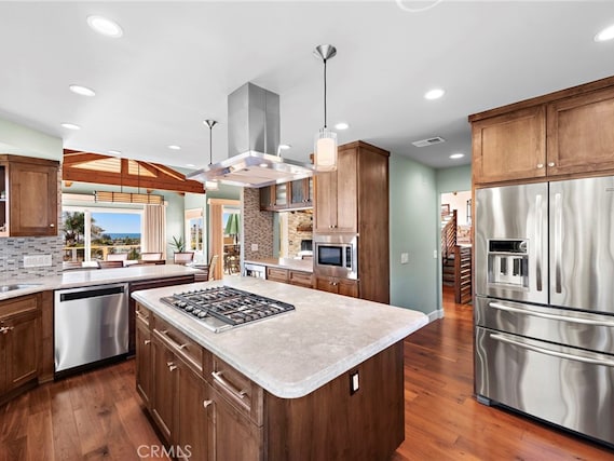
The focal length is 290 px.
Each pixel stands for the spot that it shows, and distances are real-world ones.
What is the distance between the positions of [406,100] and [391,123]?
50 centimetres

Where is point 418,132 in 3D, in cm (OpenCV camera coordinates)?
(116, -103, 308)

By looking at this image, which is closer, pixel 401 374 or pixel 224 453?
pixel 224 453

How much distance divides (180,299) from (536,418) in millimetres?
2745

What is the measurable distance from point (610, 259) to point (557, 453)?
1299 mm

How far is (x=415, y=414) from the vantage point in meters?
2.30

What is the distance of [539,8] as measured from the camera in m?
1.35

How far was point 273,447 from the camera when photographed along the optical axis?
1.08m

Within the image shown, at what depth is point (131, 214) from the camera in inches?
326

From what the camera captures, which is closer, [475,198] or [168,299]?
[168,299]

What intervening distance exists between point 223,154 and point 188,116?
4.48 feet

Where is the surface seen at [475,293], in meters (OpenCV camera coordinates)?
(1.41, 0.53, 2.47)

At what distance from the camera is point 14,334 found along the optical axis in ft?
8.03

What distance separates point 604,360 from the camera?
1901 millimetres

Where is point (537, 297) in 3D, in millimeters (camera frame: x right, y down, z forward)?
(1680, 487, 2151)

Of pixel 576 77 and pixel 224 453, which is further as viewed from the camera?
pixel 576 77

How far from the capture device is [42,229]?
2995mm

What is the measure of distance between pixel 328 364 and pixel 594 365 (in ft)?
6.59

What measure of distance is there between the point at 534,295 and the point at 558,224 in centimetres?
54

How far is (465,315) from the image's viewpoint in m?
4.94

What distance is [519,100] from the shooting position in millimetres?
2285

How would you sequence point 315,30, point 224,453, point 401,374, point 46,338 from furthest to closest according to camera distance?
point 46,338
point 401,374
point 315,30
point 224,453

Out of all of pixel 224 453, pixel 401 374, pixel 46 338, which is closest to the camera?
pixel 224 453
